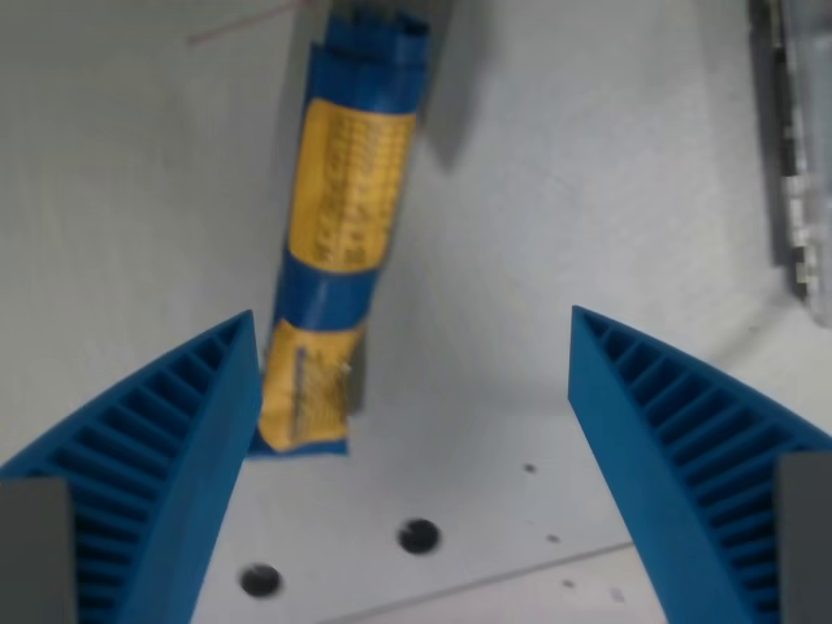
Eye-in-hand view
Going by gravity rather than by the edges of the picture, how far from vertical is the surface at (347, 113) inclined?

65 deg

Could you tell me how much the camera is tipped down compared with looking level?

66 deg

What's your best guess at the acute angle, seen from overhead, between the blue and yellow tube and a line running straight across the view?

78 deg

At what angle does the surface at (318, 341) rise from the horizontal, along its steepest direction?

9 deg

